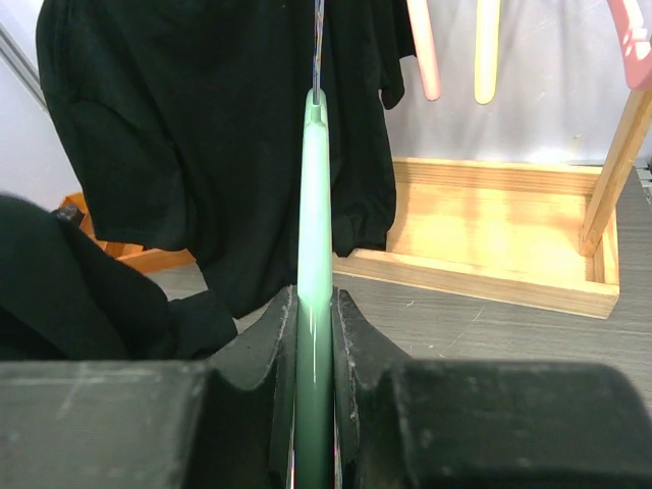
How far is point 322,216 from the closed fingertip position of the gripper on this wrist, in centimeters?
3.0

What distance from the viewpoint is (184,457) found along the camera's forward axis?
35 mm

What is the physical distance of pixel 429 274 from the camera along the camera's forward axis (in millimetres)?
559

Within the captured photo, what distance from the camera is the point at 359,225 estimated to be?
1.906ft

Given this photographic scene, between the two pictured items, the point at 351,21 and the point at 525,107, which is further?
the point at 525,107

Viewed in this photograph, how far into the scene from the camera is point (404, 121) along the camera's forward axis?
2.417 ft

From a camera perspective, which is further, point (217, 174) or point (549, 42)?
point (549, 42)

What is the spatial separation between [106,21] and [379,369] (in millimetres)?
455

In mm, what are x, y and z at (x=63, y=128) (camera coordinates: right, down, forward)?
(-273, -128, 420)

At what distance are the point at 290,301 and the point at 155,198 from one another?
42.0 cm

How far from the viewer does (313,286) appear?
5.20 inches

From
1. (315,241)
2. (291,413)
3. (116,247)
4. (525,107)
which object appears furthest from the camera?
(116,247)

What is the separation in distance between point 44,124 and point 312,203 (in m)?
1.001

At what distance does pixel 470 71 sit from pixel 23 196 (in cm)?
92.3

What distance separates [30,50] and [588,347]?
1.108 meters

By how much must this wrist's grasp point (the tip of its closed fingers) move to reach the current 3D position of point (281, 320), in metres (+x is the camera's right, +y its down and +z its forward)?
(-0.008, 0.001, -0.041)

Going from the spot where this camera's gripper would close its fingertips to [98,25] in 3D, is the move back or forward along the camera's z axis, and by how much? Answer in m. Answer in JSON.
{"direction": "forward", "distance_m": 0.237}

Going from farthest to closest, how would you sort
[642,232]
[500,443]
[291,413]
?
[642,232] → [291,413] → [500,443]

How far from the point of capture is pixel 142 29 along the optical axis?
407 mm

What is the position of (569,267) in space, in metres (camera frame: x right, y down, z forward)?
(0.345, 0.025, 0.549)

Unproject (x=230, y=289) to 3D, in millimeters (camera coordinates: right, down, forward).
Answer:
(-136, 62, 607)

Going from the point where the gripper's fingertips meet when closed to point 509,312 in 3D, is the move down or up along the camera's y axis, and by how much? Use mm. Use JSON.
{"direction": "down", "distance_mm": 66}

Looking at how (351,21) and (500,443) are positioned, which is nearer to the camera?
(500,443)

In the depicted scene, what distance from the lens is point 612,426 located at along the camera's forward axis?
3.0cm

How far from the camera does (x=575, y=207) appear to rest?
0.614m

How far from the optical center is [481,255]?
59.5 cm

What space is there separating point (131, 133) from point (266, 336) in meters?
0.433
